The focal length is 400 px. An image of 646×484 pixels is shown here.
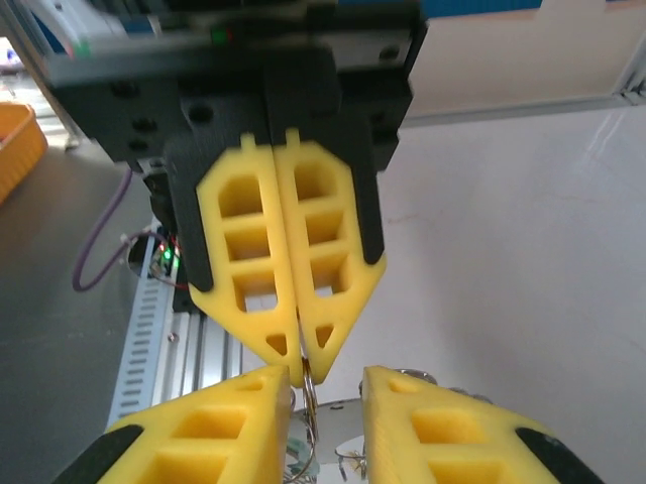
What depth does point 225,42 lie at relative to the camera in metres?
0.100

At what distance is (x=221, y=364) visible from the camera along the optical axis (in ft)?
1.353

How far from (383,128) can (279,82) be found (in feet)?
0.181

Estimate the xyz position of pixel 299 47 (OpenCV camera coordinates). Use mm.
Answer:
(-6, -50, 102)

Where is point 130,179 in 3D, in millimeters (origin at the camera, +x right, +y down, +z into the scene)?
(-286, -93, 593)

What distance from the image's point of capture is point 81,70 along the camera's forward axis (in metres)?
0.092

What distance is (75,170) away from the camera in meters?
0.620

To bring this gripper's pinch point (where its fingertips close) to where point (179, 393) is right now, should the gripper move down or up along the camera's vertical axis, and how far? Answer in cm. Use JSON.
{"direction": "down", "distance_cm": 11.9}

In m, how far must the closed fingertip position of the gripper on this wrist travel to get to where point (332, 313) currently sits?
0.017

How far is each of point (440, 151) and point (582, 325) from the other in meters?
0.315

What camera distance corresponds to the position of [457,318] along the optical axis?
0.435 metres

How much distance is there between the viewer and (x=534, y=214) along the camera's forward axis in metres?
0.525

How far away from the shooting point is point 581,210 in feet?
1.727

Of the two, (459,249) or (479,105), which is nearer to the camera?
(459,249)

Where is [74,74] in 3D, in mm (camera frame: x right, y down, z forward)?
(-57, -39, 91)

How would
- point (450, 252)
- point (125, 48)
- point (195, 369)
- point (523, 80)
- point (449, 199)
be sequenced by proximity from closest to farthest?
point (125, 48), point (195, 369), point (450, 252), point (449, 199), point (523, 80)

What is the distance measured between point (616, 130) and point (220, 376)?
27.42 inches

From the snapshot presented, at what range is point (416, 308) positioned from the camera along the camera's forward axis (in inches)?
17.51

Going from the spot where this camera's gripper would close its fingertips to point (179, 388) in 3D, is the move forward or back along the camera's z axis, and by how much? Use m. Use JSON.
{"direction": "forward", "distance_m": 0.304}

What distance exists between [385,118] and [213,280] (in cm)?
8.2

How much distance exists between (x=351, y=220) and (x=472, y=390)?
1.151 feet

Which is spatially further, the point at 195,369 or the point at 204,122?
the point at 195,369

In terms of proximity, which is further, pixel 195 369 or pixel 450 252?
pixel 450 252

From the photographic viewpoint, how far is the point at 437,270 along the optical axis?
18.72 inches

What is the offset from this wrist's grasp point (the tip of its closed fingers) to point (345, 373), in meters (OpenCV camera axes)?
(0.024, 0.100, 0.307)

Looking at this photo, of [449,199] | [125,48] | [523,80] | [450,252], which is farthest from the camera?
[523,80]

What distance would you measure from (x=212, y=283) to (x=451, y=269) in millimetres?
423
